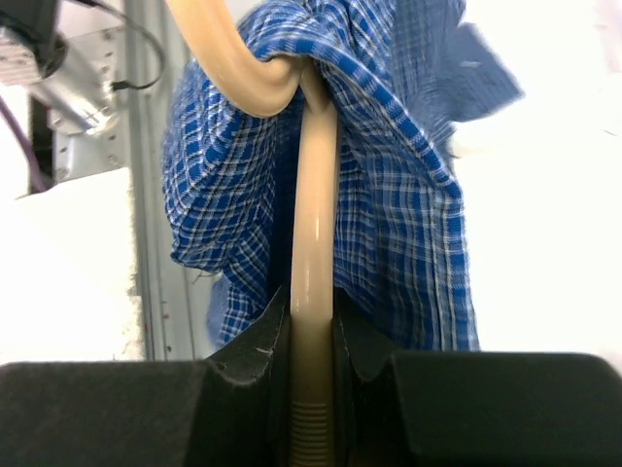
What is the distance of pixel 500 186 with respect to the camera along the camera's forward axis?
0.375 meters

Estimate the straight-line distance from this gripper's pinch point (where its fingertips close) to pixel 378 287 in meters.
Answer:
0.030

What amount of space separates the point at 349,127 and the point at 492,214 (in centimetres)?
28.7

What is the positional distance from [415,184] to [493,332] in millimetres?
267

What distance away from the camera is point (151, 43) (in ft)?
1.617

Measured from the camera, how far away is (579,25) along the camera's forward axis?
0.410 meters

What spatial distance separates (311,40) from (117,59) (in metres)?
0.463

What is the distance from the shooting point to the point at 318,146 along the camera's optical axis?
0.125 meters

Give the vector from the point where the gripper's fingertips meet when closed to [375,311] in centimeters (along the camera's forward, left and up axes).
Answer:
(0.7, -2.8, -0.7)

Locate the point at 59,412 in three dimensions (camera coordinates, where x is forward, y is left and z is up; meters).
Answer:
(0.031, 0.021, -0.014)

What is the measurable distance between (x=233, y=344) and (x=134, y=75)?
1.610 feet

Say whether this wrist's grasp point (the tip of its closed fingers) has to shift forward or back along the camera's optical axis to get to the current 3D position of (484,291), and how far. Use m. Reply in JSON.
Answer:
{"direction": "forward", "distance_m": 0.203}

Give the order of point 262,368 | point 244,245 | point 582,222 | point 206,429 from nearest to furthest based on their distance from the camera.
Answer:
point 206,429 → point 262,368 → point 244,245 → point 582,222

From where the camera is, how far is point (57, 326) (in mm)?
392

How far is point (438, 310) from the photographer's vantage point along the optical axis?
5.21 inches

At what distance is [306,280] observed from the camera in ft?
0.368

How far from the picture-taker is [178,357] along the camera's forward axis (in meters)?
0.379

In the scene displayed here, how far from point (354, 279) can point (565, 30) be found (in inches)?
17.23

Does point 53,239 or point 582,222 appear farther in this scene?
point 53,239

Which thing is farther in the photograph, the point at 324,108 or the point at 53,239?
the point at 53,239

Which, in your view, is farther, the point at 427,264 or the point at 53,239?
the point at 53,239

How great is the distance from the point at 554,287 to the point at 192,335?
13.72 inches

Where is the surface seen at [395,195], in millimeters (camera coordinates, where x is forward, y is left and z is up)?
(137, -30, 15)

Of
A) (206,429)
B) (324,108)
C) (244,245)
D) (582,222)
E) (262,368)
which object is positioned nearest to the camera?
(206,429)

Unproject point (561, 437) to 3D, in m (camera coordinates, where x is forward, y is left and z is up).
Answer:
(0.029, -0.019, -0.015)

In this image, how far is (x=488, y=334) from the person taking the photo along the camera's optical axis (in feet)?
1.119

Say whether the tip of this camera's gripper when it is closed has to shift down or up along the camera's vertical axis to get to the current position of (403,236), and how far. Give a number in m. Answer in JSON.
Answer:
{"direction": "up", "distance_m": 0.024}
